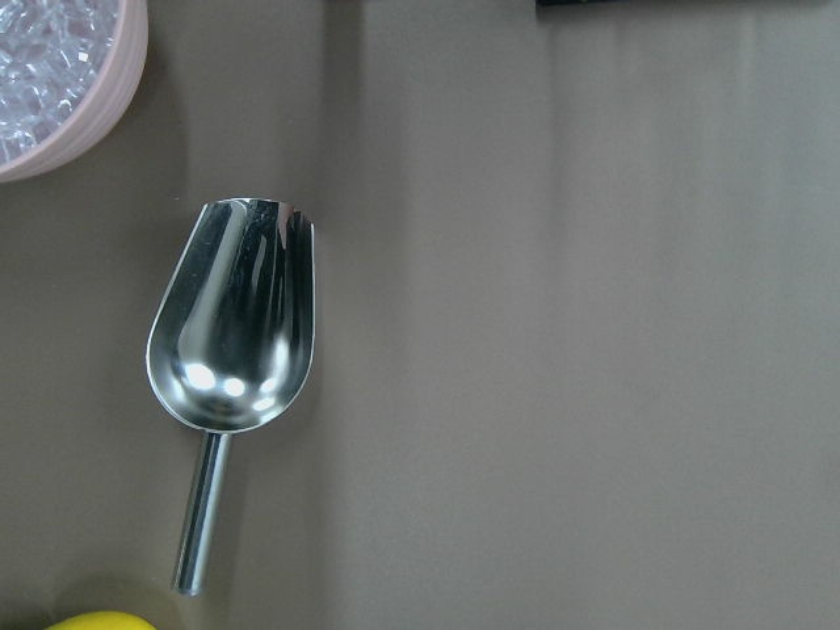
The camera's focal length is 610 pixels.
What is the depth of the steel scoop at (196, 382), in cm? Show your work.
Actual size ~ 8.3 cm
Edge pixels: (145, 362), (277, 416)
Apparent size = sqrt((277 - 145)**2 + (416 - 362)**2) = 143 px
Distance = focal length * actual size / apparent size = 610 * 8.3 / 143 = 35.4 cm
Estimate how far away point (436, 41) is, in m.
0.394
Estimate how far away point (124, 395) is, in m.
0.401
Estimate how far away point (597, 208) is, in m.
0.399
